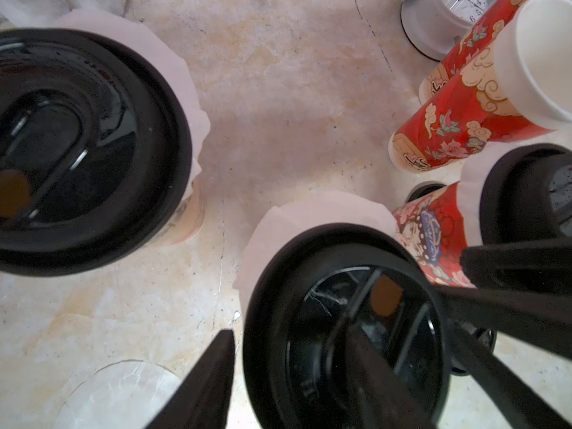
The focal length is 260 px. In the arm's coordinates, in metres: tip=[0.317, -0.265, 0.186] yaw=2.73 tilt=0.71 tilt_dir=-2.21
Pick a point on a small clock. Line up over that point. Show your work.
Small clock: pixel (445, 10)
Going straight down, the gripper lands at: (288, 342)
Error right in the picture ≈ 0.229 m
Error up in the picture ≈ 0.314 m
Picture right, in the arm's axes = (cos(yaw), sin(yaw)) = (cos(2.73), sin(2.73)) = (-0.916, 0.400)
Picture up, in the arm's axes = (-sin(yaw), cos(yaw)) = (-0.400, -0.916)
Move = error right × picture right + error up × picture up = 0.229 × (-0.916, 0.400) + 0.314 × (-0.400, -0.916) = (-0.335, -0.196) m
New position = tip + move = (0.317, -0.265) + (-0.335, -0.196) = (-0.018, -0.461) m
Distance to move = √((-0.335)² + (-0.196)²) = 0.388 m
Lined up already (within 0.02 m)? 0.388 ≥ 0.02, so no
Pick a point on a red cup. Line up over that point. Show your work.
Red cup: pixel (429, 228)
Going straight down, the gripper lands at: (288, 342)
Error right in the picture ≈ 0.114 m
Error up in the picture ≈ 0.047 m
Picture right, in the arm's axes = (cos(yaw), sin(yaw)) = (cos(2.73), sin(2.73)) = (-0.916, 0.400)
Picture up, in the arm's axes = (-sin(yaw), cos(yaw)) = (-0.400, -0.916)
Move = error right × picture right + error up × picture up = 0.114 × (-0.916, 0.400) + 0.047 × (-0.400, -0.916) = (-0.123, 0.003) m
New position = tip + move = (0.317, -0.265) + (-0.123, 0.003) = (0.194, -0.262) m
Distance to move = √((-0.123)² + 0.003²) = 0.123 m
Lined up already (within 0.02 m)? 0.123 ≥ 0.02, so no
